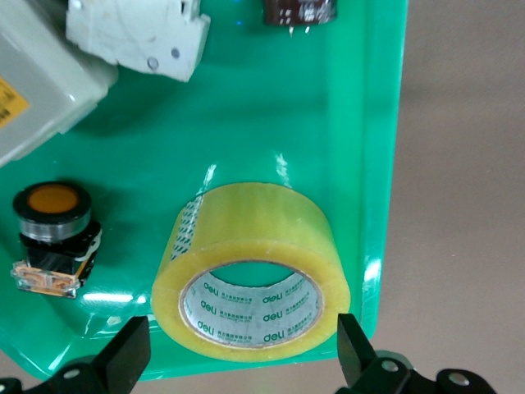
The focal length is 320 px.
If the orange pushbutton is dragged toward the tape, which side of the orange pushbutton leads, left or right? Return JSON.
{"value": "right"}
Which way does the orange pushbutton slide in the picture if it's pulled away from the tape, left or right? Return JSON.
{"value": "left"}
